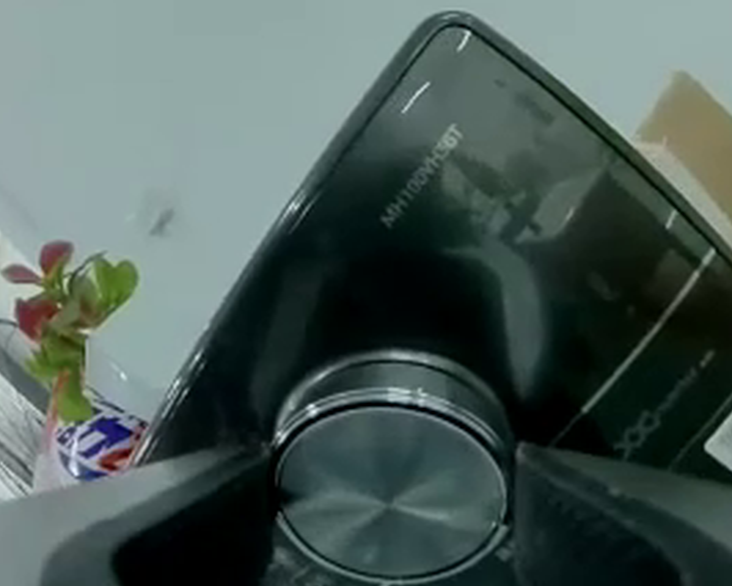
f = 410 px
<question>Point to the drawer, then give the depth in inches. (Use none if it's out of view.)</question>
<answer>none</answer>
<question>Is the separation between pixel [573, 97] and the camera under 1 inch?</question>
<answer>no</answer>
